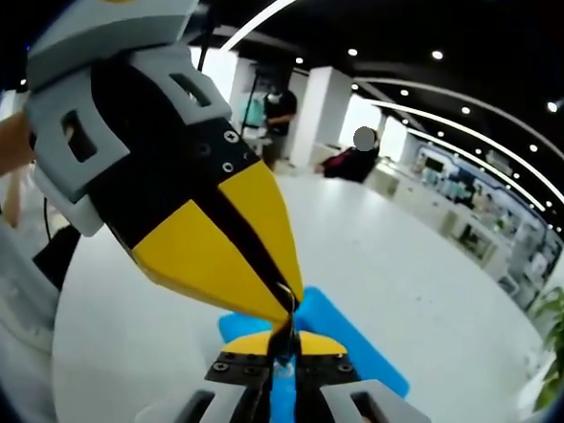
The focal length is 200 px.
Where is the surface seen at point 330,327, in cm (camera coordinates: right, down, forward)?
(5.8, 13.5, 20.4)

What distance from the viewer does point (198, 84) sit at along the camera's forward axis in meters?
0.07

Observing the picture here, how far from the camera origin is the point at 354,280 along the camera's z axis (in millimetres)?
342

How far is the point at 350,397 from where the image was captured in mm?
40

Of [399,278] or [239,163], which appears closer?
[239,163]

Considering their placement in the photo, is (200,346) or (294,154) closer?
(200,346)

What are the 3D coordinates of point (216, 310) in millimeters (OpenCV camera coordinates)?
(-86, 128, 232)

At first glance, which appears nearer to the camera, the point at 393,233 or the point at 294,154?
the point at 393,233

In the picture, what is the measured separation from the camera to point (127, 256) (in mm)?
269

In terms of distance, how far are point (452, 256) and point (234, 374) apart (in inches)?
32.29

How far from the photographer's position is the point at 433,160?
329.7 cm

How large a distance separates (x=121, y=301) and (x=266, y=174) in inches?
11.05

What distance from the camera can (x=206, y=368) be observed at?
15.5 centimetres

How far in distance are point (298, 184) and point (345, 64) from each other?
3.64 metres

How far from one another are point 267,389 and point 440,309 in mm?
445

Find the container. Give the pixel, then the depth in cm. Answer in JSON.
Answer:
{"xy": [358, 356], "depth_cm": 16.7}

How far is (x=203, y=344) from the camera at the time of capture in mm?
183

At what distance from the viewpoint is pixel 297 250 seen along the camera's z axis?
1.304 feet
